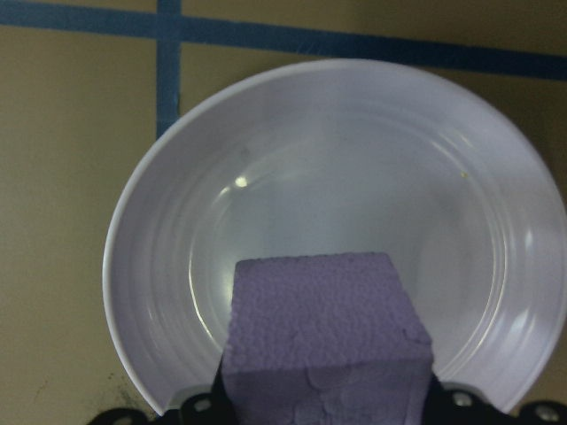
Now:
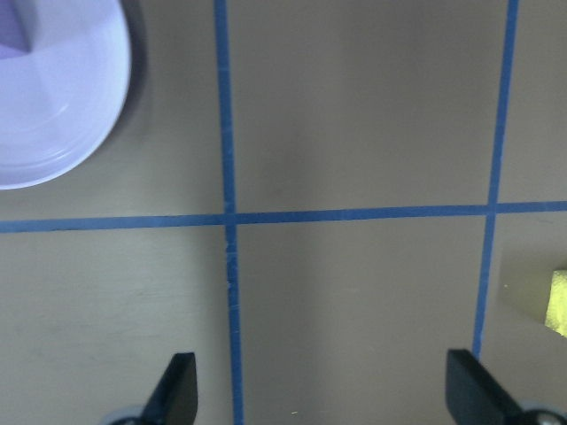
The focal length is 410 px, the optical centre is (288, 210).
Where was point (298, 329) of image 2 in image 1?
out of view
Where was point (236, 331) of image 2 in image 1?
out of view
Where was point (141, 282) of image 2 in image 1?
out of view
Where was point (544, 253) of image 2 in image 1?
out of view
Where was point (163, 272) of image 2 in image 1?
out of view
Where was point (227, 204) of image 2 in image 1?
out of view
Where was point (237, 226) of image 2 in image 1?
out of view
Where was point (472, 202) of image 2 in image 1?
out of view
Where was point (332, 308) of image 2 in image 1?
out of view
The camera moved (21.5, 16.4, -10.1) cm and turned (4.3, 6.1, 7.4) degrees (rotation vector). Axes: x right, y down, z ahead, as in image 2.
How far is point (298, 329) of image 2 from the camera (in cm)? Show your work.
Same point in image 1: out of view, so can't triangulate
Estimated depth: about 38.3 cm
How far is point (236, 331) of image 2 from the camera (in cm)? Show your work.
Same point in image 1: out of view, so can't triangulate
Estimated depth: about 37.6 cm
